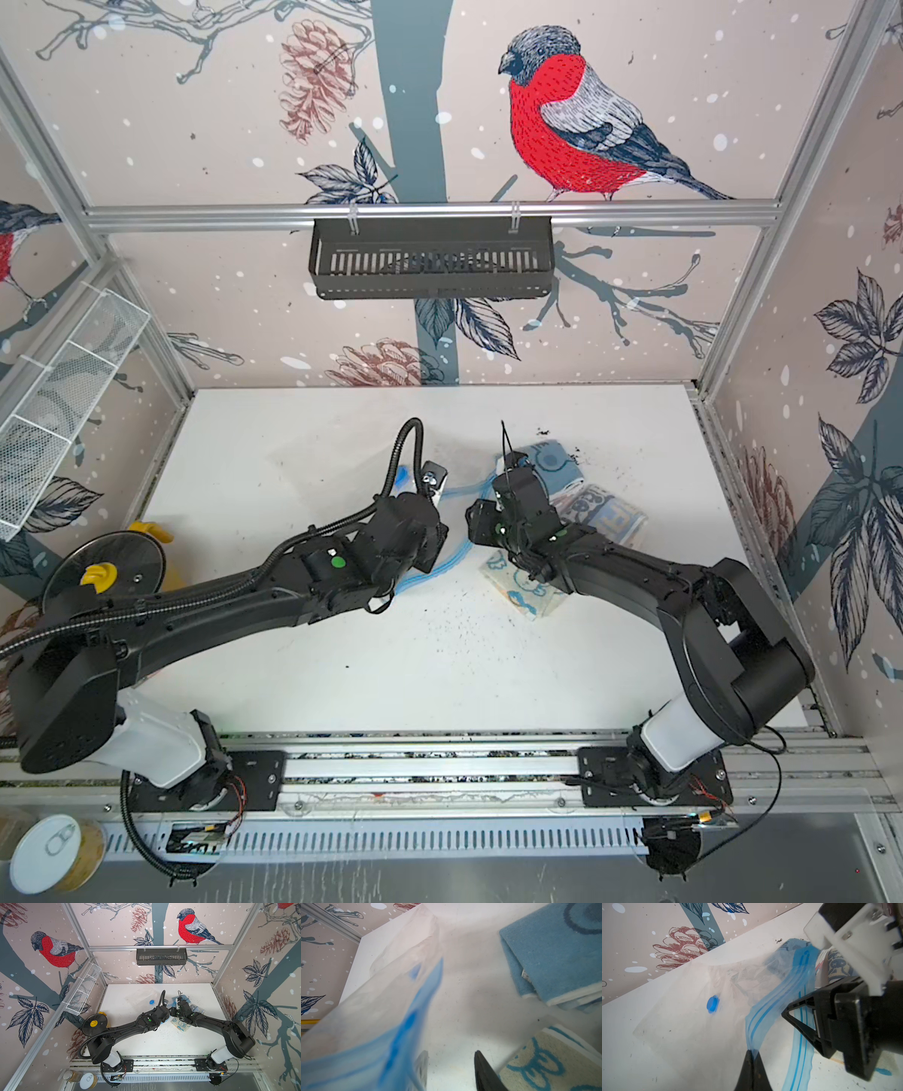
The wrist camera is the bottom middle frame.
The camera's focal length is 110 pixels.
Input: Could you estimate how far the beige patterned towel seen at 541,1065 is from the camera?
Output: 11.3 centimeters
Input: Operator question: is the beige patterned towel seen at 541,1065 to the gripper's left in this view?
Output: No
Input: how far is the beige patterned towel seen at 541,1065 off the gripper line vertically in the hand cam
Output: Down: 2.5 centimeters
